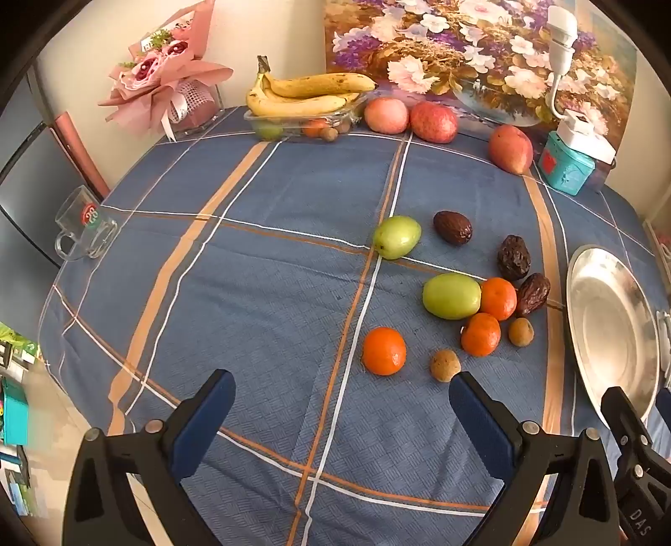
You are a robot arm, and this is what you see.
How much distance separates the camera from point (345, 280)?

~23.3 cm

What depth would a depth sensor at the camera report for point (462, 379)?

~9.3 cm

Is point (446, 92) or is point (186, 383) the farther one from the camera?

point (446, 92)

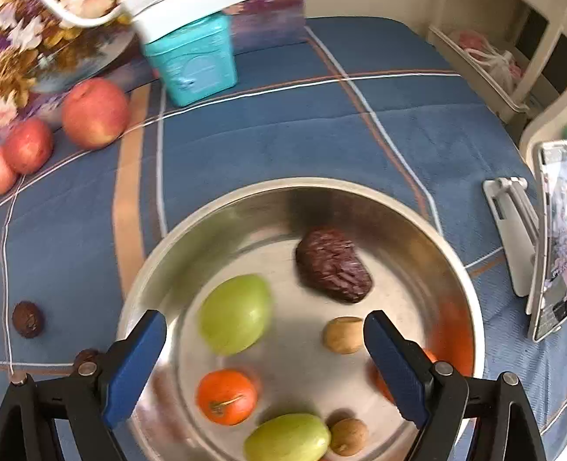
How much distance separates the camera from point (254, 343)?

~16.2 cm

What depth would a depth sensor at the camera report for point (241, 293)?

~14.4 cm

